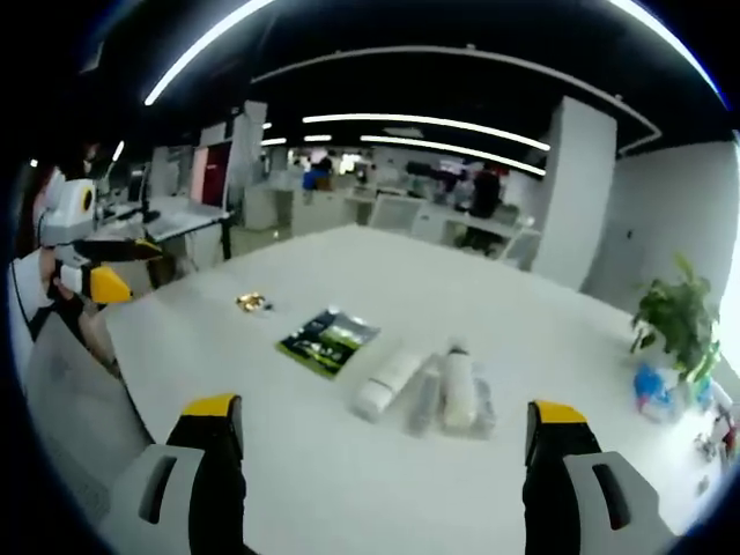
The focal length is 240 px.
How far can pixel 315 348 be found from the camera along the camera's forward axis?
0.379 meters

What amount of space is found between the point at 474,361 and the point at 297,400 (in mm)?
305

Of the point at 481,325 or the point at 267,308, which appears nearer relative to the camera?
the point at 267,308

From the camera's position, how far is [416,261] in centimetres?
85.5

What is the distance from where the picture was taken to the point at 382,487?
0.194 m

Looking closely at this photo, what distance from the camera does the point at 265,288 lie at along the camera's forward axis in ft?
1.739

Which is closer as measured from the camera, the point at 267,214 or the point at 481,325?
the point at 481,325

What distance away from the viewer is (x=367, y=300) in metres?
0.556

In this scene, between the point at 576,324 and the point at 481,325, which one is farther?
the point at 576,324

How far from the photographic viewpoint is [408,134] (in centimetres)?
410.6

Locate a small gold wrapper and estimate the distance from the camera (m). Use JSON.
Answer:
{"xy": [249, 303], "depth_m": 0.459}

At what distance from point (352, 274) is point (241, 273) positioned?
12.34 inches

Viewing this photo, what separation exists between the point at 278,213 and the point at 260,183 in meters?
0.635

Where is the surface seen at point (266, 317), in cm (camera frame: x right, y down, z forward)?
(-22.9, 5.6, 43.3)

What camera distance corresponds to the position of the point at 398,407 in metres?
0.302

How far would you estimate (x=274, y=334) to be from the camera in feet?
1.291

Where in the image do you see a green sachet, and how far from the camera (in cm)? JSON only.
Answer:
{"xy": [326, 340], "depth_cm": 40.2}

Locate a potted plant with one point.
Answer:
(674, 324)

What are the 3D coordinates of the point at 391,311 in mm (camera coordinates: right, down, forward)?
(14, 50, 527)

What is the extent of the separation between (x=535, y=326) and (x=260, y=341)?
0.636 m
